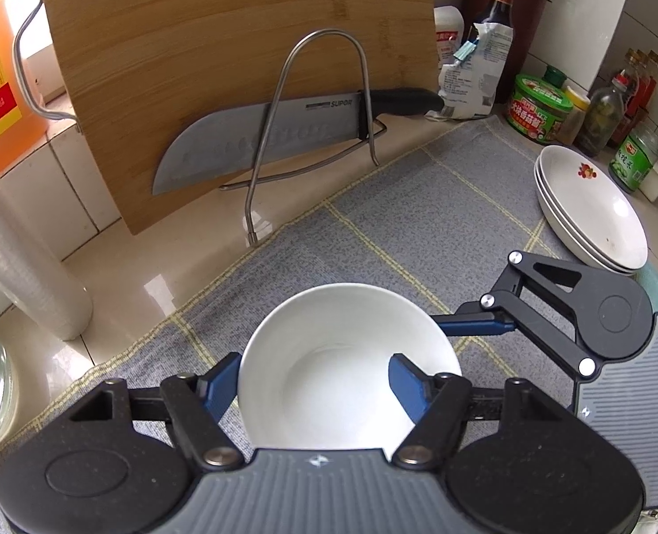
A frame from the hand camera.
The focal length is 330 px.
- pixel (116, 334) z-depth: 203 mm
- distant one of pixel (151, 60), pixel (192, 432): pixel (151, 60)
- depth margin pixel (295, 163) over pixel (131, 214): 131 mm
- pixel (497, 48) depth (from camera): 331 mm
- measured distance pixel (131, 214) to pixel (424, 326): 182 mm
- pixel (424, 326) z distance from camera: 161 mm
